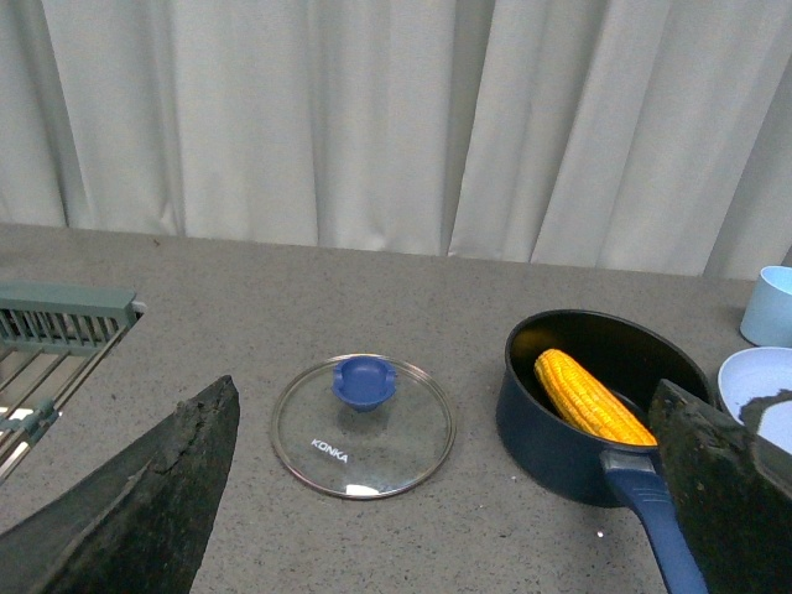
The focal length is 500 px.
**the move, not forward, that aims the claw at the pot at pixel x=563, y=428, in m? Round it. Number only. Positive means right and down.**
(0.12, 0.20)

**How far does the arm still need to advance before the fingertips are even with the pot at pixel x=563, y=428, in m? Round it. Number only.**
0.19

